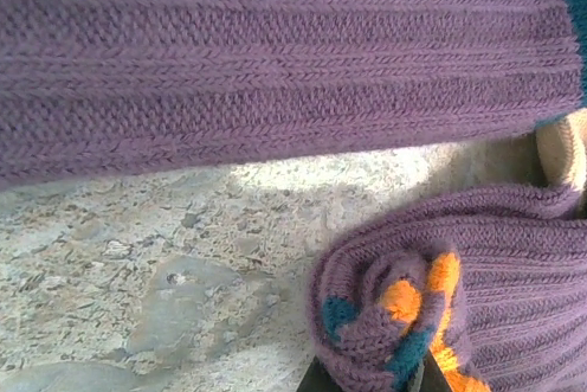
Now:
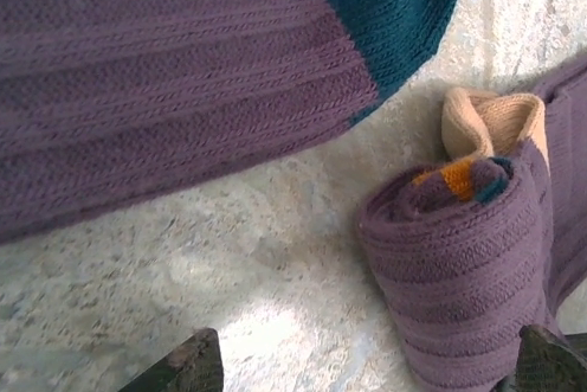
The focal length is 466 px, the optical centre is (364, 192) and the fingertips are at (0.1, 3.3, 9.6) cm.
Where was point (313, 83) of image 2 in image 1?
[522, 77]
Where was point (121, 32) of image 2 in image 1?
out of view
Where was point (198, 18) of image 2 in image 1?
out of view
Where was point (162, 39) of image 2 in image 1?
out of view
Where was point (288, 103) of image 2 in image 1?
[492, 91]
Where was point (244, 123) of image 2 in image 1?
[449, 102]
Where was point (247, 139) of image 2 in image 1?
[447, 119]
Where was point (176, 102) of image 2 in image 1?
[398, 67]
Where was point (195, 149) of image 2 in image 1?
[399, 118]
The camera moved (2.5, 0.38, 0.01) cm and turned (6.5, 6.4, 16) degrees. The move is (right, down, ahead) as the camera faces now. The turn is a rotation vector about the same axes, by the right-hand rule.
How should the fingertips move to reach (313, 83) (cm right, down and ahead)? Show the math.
In image 1: (522, 77)
Lens distortion: small
Without the rotation = (522, 77) rotated by (-6.5, -6.4, -16) degrees = (435, 104)
Parallax in x = 435 - 313 = 122 px
Pixels from centre = 435 - 364 = 71 px
Depth = (focal length * move right - pixels from centre * move ahead) / parallax = (466 * 2.5 - 71 * 0.01) / 122 = (1165 - 0.71) / 122 = 1164.29 / 122 = 9.5 cm
Right of the camera = (x - centre x) * depth / focal length = (313 - 364) * 9.5 / 466 = -1.0 cm
Down from the camera = (y - centre y) * depth / focal length = (83 - 192) * 9.5 / 466 = -2.2 cm
From the fingertips = (right, down, depth) - fingertips = (-1.0, -2.2, 9.5) - (0.1, 3.3, 9.6) = (-1.1, -5.5, -0.1) cm
Is that point where the fingertips would close? no
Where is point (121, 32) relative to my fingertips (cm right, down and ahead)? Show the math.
In image 1: out of view, so can't triangulate
Depth ≈ 7.7 cm
Right of the camera = (x - centre x) * depth / focal length = (121 - 364) * 7.7 / 466 = -4.0 cm
Down from the camera = (y - centre y) * depth / focal length = (32 - 192) * 7.7 / 466 = -2.6 cm
From the fingertips = (right, down, depth) - fingertips = (-4.0, -2.6, 7.7) - (0.1, 3.3, 9.6) = (-4.1, -5.9, -1.9) cm
Is that point where the fingertips would close? no
